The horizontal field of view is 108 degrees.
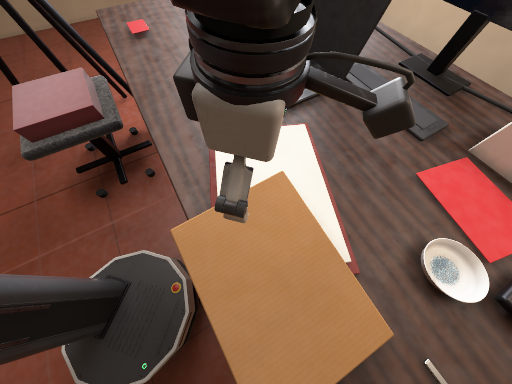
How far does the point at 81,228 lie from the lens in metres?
1.31

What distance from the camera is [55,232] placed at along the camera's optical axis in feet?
4.25

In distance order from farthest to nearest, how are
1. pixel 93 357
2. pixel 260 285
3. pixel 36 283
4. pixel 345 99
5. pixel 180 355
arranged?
pixel 180 355
pixel 93 357
pixel 36 283
pixel 260 285
pixel 345 99

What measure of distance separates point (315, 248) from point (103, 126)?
1255 millimetres

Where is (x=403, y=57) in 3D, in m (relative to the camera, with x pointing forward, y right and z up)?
(0.953, 0.747, 0.681)

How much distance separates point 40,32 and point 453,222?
443.2 centimetres

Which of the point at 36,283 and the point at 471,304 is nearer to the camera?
the point at 471,304

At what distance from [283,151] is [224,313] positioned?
0.48 m

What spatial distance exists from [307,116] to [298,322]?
0.69 metres

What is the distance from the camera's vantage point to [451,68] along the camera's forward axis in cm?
91.7

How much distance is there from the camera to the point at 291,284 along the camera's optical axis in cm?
44.0

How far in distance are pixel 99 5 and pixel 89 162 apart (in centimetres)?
260.3

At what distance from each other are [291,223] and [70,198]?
1.74 meters

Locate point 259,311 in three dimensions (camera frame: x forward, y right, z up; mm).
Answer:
(420, 8, -267)

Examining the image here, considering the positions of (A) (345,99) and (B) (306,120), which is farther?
(B) (306,120)

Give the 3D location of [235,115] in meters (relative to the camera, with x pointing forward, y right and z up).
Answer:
(0.104, -0.011, 0.042)

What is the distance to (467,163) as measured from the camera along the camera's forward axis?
2.141 feet

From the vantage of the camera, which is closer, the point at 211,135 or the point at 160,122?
the point at 211,135

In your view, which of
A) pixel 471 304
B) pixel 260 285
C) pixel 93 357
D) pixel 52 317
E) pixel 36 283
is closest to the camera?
pixel 260 285

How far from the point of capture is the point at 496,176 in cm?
64.2

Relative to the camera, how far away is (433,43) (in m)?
2.10

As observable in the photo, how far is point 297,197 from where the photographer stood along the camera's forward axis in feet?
1.67

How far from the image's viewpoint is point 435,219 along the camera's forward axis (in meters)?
0.57
